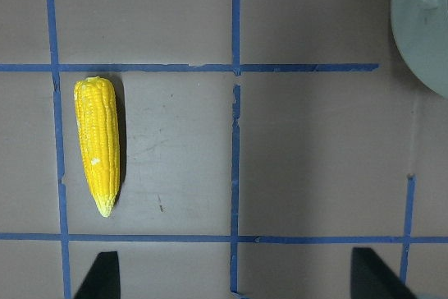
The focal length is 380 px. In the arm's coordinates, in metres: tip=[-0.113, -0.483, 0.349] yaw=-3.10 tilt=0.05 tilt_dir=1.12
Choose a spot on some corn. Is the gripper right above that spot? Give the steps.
Corn: at (95, 102)
Spot straight below the gripper: (218, 125)
Offset right in the image ≈ -0.151 m
Offset up in the image ≈ 0.036 m
Image right, in the arm's axes = (cos(yaw), sin(yaw)) = (cos(-3.10), sin(-3.10)) = (-0.999, -0.042)
Image up, in the arm's axes = (-sin(yaw), cos(yaw)) = (0.042, -0.999)
Move = offset right · image right + offset up · image up = -0.151 · (-0.999, -0.042) + 0.036 · (0.042, -0.999) = (0.152, -0.030) m
New position = tip + move = (-0.113, -0.483) + (0.152, -0.030) = (0.039, -0.513) m
Distance to move = √(0.152² + (-0.030)²) = 0.155 m
Lined up (within 0.02 m)? 0.155 ≥ 0.02, so no
